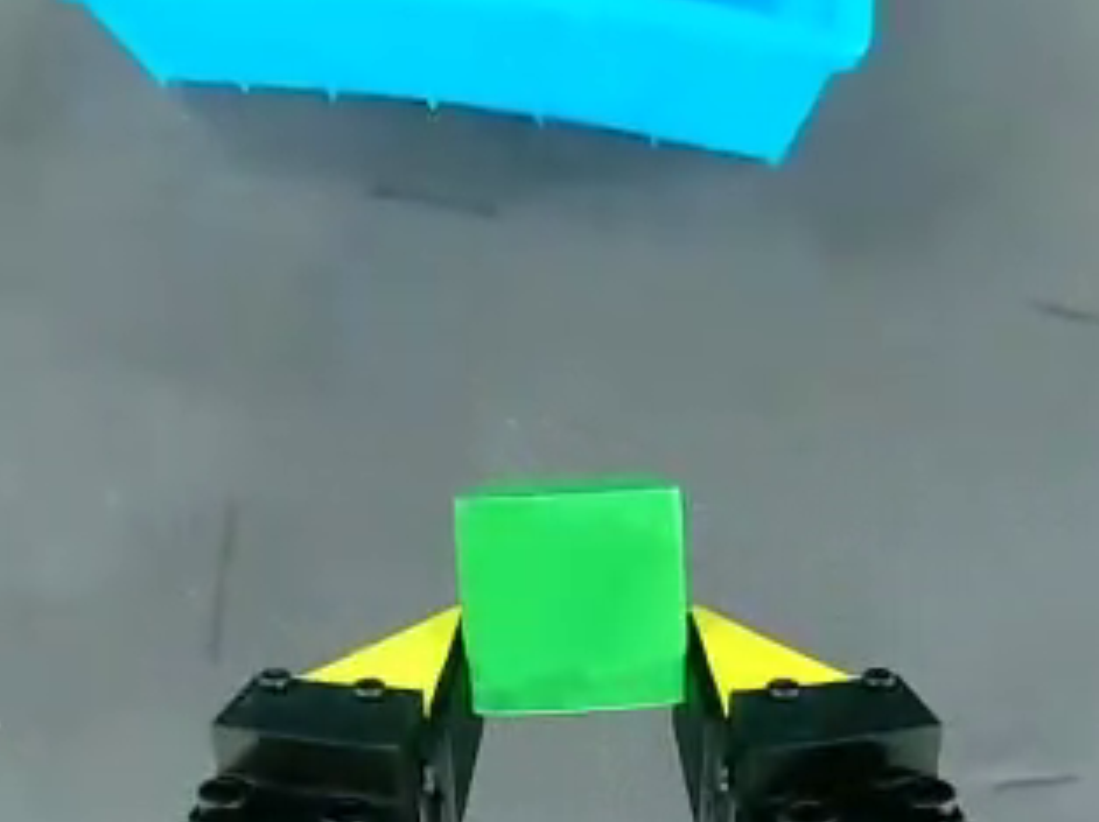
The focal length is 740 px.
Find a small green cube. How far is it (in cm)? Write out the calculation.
Location: (568, 589)
Edge pixels: (461, 605), (688, 593)
Size in the image = √((688 - 461)² + (605 - 593)²) = 227 px
Actual size ≈ 3.3 cm
Distance from the camera = focal length · actual size / size in the image = 740 · 3.3 / 227 = 10.8 cm
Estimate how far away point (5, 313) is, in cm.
19.6
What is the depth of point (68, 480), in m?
0.188
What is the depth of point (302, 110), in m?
0.213
